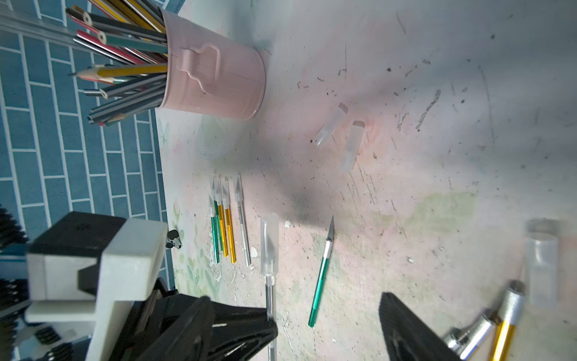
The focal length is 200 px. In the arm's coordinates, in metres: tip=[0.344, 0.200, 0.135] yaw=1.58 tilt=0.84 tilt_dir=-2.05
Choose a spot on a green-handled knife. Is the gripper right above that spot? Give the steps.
Green-handled knife: pixel (331, 228)
Spot straight below the gripper: (389, 237)
Error right in the picture ≈ -0.058 m
Error up in the picture ≈ -0.004 m
Picture right, in the arm's axes = (cos(yaw), sin(yaw)) = (cos(1.58), sin(1.58)) = (-0.009, 1.000)
Picture up, in the arm's axes = (-sin(yaw), cos(yaw)) = (-1.000, -0.009)
Move = error right · picture right + error up · picture up = -0.058 · (-0.009, 1.000) + (-0.004) · (-1.000, -0.009) = (0.005, -0.058) m
New position = tip + move = (0.344, 0.200) + (0.005, -0.058) = (0.349, 0.142) m
Distance to move = √(0.005² + (-0.058)²) = 0.058 m
Lined up (within 0.02 m)? 0.058 ≥ 0.02, so no
